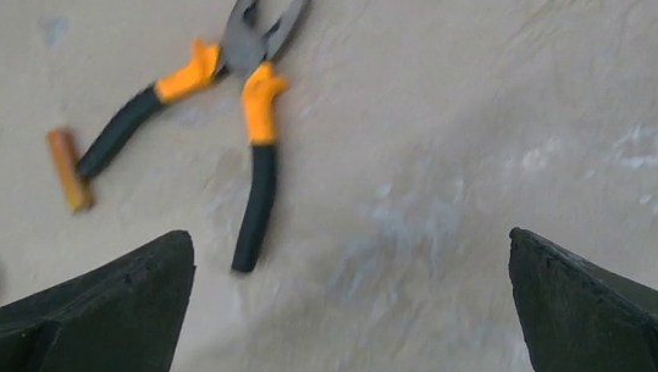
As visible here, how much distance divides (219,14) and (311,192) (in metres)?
0.102

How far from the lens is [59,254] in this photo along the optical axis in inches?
10.97

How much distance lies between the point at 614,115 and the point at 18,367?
0.756 ft

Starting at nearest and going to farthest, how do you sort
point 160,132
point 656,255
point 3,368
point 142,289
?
1. point 3,368
2. point 142,289
3. point 656,255
4. point 160,132

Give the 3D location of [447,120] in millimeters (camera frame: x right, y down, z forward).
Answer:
(54, -30, 239)

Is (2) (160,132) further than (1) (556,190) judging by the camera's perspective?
Yes

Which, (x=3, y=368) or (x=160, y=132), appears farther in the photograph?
(x=160, y=132)

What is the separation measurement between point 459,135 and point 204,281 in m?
0.139

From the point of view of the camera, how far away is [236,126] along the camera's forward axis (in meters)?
0.261

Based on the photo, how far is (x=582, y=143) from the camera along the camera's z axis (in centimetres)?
22.6

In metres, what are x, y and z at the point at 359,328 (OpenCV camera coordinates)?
(0.014, 0.064, 0.244)

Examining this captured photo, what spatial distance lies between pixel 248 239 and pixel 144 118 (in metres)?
0.082

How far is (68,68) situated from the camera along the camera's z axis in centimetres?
28.3

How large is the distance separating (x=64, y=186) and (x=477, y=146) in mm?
202

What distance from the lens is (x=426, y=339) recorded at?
23.8cm

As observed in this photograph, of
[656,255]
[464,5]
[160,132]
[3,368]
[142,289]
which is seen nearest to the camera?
[3,368]

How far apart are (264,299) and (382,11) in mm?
147

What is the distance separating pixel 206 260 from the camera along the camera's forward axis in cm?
26.1

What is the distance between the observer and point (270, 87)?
24.3cm

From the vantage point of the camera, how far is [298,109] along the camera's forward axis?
254mm

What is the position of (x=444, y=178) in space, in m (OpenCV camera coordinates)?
(0.053, -0.003, 0.239)

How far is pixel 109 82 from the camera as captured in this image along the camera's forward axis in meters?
0.277

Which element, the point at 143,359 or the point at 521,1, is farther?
the point at 521,1
